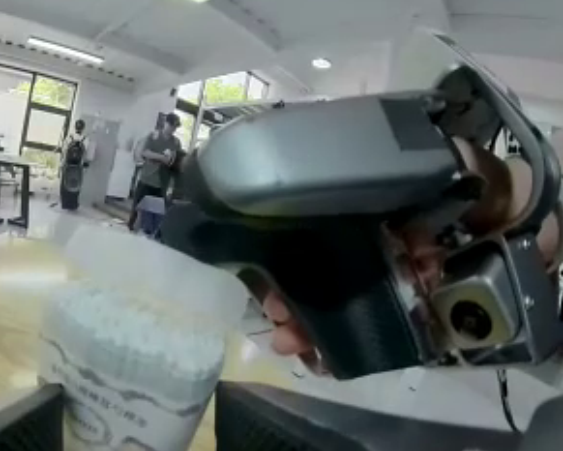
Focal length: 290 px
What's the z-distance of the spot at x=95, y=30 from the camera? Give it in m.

3.2

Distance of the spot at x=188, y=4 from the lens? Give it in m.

2.9

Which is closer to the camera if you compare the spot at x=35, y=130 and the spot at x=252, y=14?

spot at x=252, y=14

